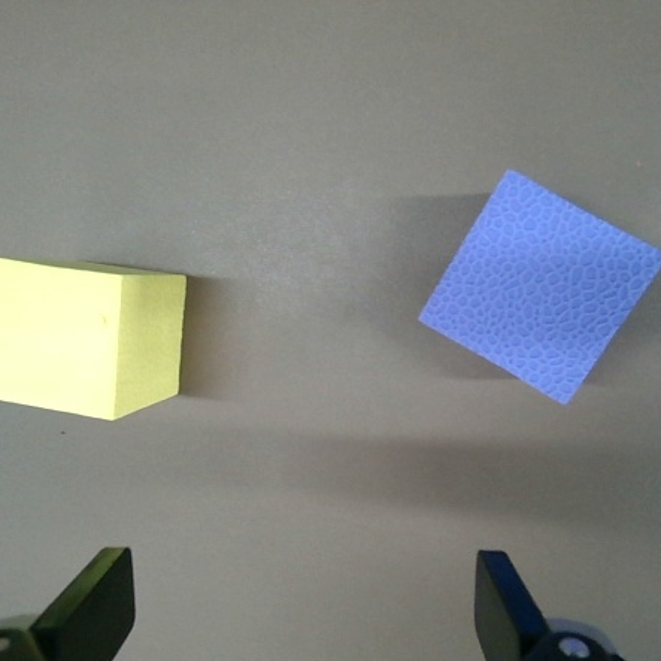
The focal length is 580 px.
<question>Determine whether the blue block at pixel x=542, y=282 is wider than 0.03 m. True or false?</question>
<answer>True</answer>
<question>Ranking the yellow block at pixel x=82, y=336 and the blue block at pixel x=542, y=282 by distance from the camera, which comes out farther?</question>
<answer>yellow block</answer>
<question>Checking: how far is the yellow block at pixel x=82, y=336 from the blue block at pixel x=542, y=282? Give it in m. Digits only.</question>
<answer>0.176</answer>
